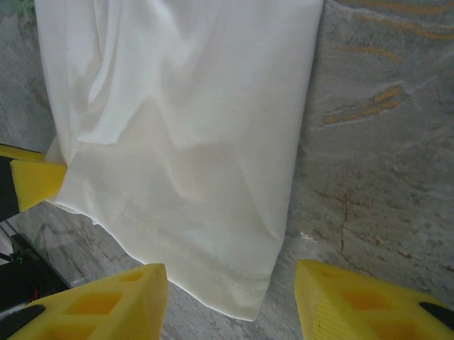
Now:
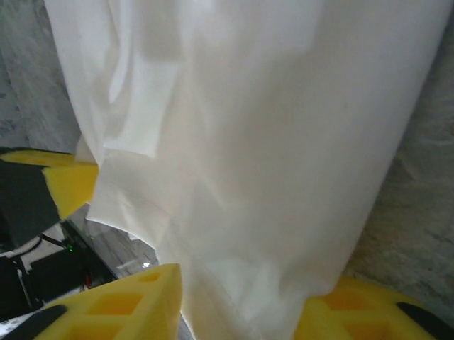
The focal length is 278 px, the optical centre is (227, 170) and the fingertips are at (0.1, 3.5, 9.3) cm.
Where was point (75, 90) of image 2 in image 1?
[56, 94]
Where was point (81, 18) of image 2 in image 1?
[71, 34]
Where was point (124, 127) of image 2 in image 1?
[99, 122]
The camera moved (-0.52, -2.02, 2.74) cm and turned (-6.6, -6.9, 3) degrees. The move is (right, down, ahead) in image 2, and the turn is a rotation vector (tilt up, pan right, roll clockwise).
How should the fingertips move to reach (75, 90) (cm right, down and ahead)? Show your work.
Same point in image 1: (56, 94)
Lens distortion: small
Corrected for the turn = (56, 94) rotated by (6.6, 6.9, -3) degrees = (90, 73)
Shift in y = 73 - 90 = -17 px
Pixels from centre = 73 - 170 = -97 px
Depth = (focal length * move down - pixels from centre * move ahead) / shift = (278 * (-2.02) - (-97) * 2.74) / (-17) = (-561.56 - (-265.78)) / (-17) = -295.78 / (-17) = 17.4 cm
Right of the camera: about -9.7 cm
Down from the camera: about -5.1 cm
Offset = (right, down, depth) - fingertips = (-9.7, -5.1, 17.4) - (0.1, 3.5, 9.3) = (-9.8, -8.6, 8.1) cm
Between the fingers? no
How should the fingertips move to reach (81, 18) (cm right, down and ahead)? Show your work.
Same point in image 1: (71, 34)
Lens distortion: small
Corrected for the turn = (71, 34) rotated by (6.6, 6.9, -3) degrees = (97, 9)
Shift in x = 97 - 81 = 16 px
Pixels from centre = 97 - 227 = -130 px
Depth = (focal length * move right - pixels from centre * move ahead) / shift = (278 * (-0.52) - (-130) * 2.74) / 16 = (-144.56 - (-356.2)) / 16 = 211.64 / 16 = 13.2 cm
Right of the camera: about -7.1 cm
Down from the camera: about -7.3 cm
Offset = (right, down, depth) - fingertips = (-7.1, -7.3, 13.2) - (0.1, 3.5, 9.3) = (-7.2, -10.8, 3.9) cm
Between the fingers? no
